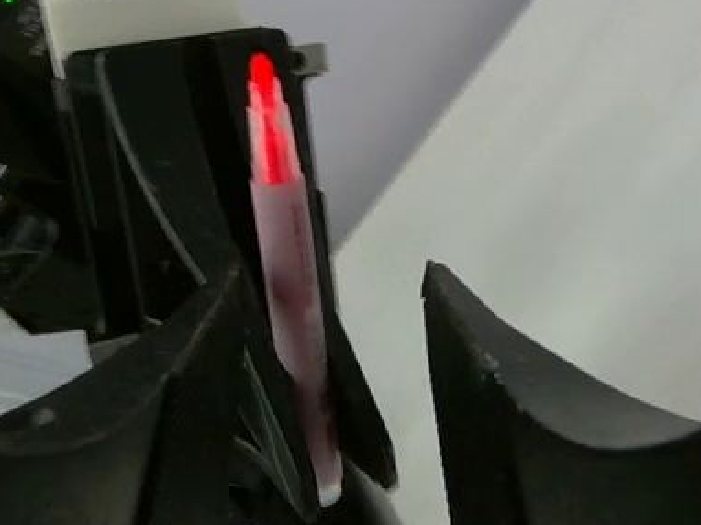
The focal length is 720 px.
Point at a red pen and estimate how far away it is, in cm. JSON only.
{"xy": [279, 184], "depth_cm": 14.7}
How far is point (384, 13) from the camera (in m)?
0.762
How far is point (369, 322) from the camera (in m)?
0.637
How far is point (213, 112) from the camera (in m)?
0.197
